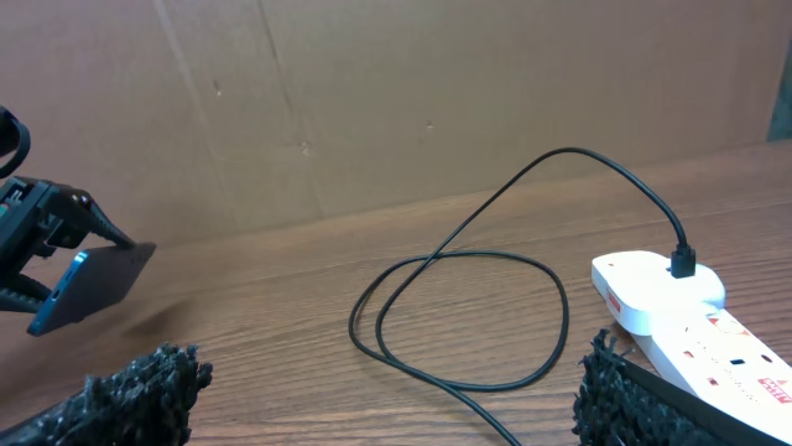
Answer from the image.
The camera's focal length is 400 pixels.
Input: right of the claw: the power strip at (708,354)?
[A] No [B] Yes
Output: B
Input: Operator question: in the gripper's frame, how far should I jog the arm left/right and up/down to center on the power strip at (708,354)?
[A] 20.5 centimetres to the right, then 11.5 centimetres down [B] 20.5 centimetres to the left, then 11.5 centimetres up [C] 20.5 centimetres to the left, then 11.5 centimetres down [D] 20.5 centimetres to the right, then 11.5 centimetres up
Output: A
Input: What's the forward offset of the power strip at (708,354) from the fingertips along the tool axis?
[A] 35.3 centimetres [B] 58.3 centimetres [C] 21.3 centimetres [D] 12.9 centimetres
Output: D
